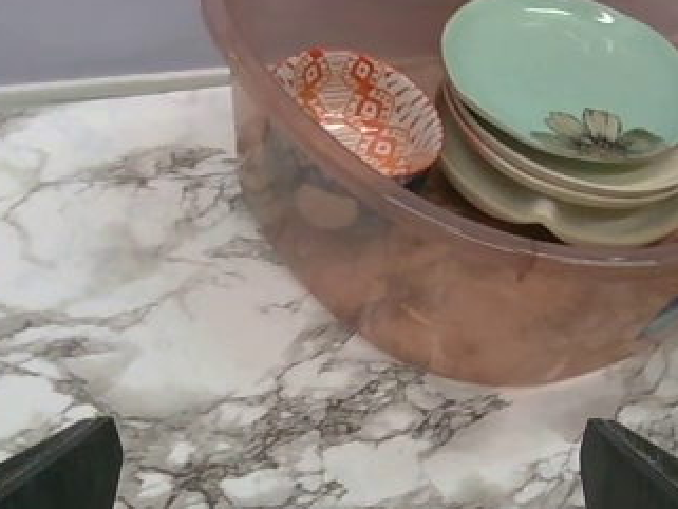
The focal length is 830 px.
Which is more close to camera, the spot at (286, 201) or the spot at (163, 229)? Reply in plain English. The spot at (286, 201) and the spot at (163, 229) differ in depth, and the closer of them is the spot at (286, 201).
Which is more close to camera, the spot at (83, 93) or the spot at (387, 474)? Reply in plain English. The spot at (83, 93) and the spot at (387, 474) differ in depth, and the closer of them is the spot at (387, 474).
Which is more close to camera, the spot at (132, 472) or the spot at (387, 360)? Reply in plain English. The spot at (132, 472) and the spot at (387, 360) differ in depth, and the closer of them is the spot at (132, 472).
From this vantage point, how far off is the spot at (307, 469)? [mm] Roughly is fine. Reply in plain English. The spot at (307, 469) has a depth from the camera of 463 mm.
